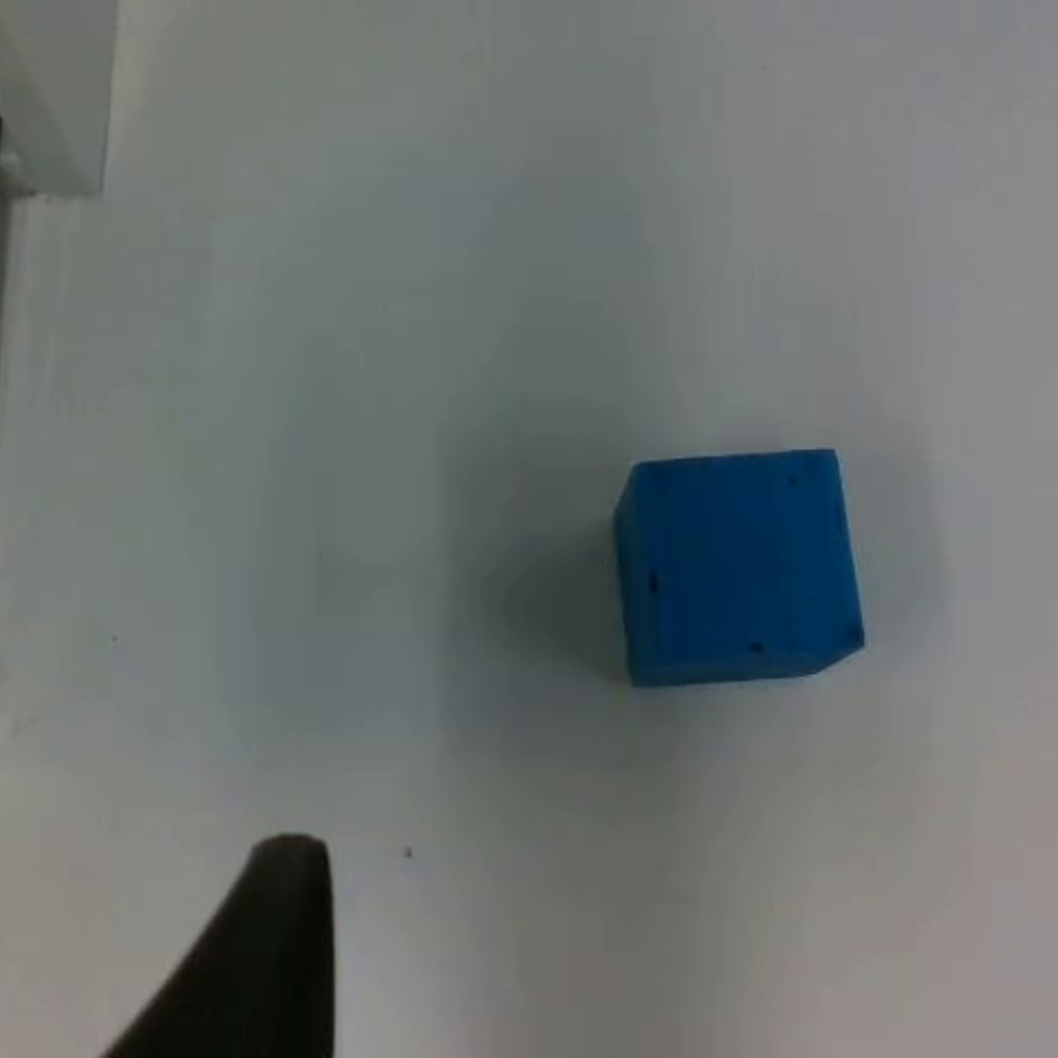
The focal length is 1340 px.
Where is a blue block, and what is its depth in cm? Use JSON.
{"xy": [737, 574], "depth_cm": 31.8}
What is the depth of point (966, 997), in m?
0.344
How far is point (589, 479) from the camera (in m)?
0.377
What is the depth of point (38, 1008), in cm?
35.5
